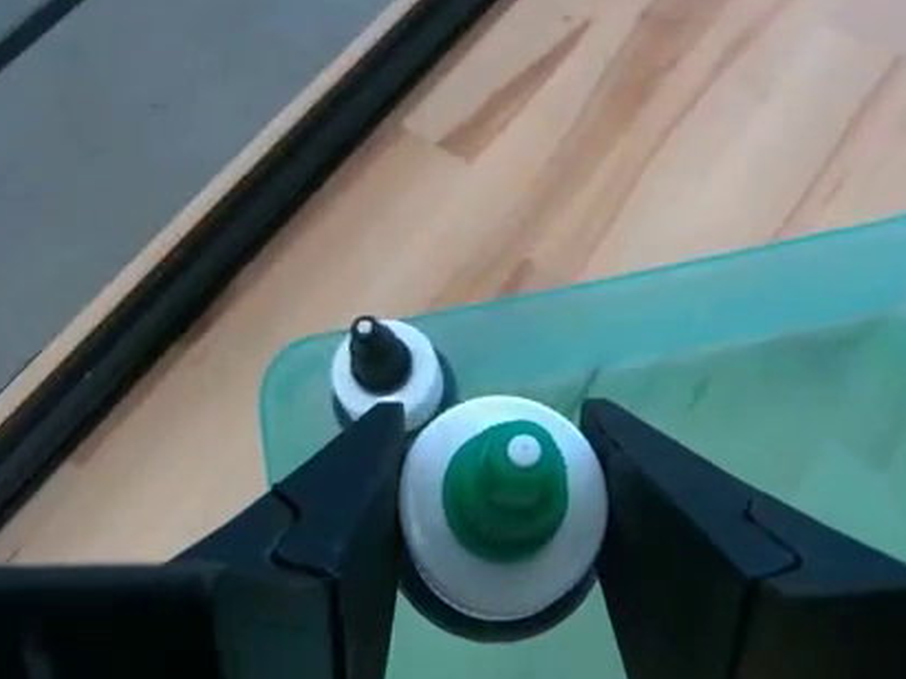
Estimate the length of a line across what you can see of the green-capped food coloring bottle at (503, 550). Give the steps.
True span ~ 3.0 cm
Endpoints: (503, 397), (503, 638)
Span in the image = 638 - 397 = 241 px
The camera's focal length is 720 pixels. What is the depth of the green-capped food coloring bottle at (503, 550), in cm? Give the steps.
Depth = focal length * true span / span in the image = 720 * 3.0 / 241 = 9.0 cm
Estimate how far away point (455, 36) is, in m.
0.35
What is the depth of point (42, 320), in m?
1.29
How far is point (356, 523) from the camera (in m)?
0.07
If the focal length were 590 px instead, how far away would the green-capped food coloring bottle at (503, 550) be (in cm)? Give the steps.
Depth = focal length * true span / span in the image = 590 * 3.0 / 241 = 7.3 cm
